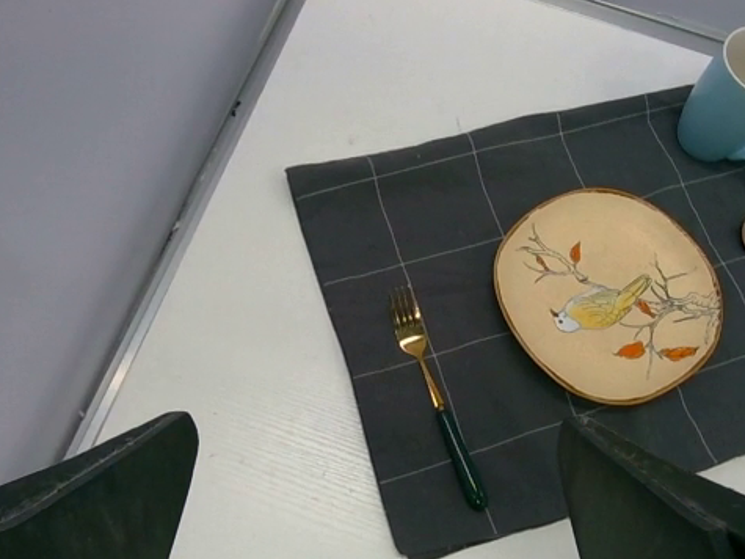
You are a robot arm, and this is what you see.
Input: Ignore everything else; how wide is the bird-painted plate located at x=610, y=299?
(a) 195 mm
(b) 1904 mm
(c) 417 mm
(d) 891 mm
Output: (a)
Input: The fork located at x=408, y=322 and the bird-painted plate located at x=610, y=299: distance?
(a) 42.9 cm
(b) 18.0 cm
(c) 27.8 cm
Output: (b)
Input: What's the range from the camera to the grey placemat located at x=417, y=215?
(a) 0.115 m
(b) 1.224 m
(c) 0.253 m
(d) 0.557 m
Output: (d)
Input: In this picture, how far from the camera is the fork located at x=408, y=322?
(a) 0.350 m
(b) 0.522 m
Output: (b)
